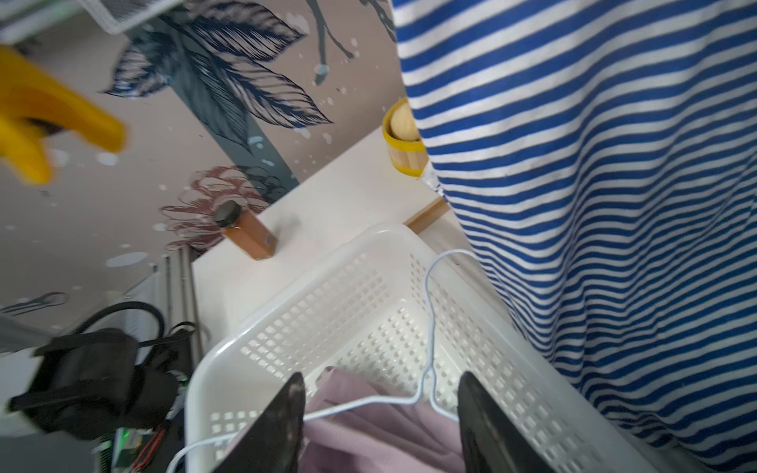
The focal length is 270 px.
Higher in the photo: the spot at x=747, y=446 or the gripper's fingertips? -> In the photo, the gripper's fingertips appear higher than the spot at x=747, y=446.
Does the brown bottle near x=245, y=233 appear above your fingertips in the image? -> Yes.
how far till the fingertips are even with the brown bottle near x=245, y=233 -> 32.1 centimetres or so.
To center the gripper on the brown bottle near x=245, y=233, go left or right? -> It's left for the brown bottle near x=245, y=233.
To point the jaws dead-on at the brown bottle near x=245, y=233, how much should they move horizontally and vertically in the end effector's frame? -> It's 22.1 centimetres to the left and 10.4 centimetres down in the gripper's frame.
